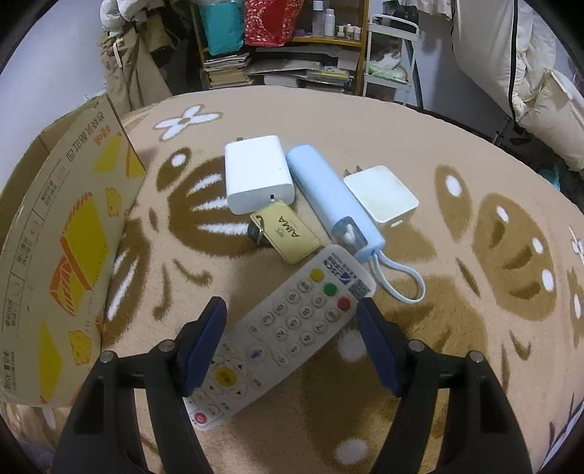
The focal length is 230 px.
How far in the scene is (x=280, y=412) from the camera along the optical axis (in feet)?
0.346

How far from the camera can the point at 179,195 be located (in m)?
0.185

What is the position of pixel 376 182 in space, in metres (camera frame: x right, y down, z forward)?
(0.066, -0.046, 0.160)

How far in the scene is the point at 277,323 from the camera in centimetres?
11.9

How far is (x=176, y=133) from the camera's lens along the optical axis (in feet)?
0.779

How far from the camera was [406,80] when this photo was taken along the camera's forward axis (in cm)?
62.5

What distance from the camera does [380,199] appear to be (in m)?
0.151

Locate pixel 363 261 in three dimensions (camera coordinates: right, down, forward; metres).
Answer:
(0.048, 0.013, 0.142)

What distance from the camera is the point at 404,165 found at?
199 millimetres

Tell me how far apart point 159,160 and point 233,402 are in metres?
0.242

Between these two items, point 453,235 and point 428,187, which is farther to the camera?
point 428,187

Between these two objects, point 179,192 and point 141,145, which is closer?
point 179,192

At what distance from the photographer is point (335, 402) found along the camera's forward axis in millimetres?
108

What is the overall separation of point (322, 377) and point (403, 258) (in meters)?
0.101

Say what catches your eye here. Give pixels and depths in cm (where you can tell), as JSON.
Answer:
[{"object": "yellow tag", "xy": [287, 232], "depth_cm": 15.8}, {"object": "brown patterned carpet", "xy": [493, 237]}, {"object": "white remote control", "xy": [288, 328], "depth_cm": 11.7}, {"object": "light blue power bank", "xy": [329, 197], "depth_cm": 15.1}, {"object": "white charger", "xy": [256, 173], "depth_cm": 16.1}]

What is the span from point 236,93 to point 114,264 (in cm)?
30.8

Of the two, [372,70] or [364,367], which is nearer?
[364,367]

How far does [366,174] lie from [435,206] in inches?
2.99
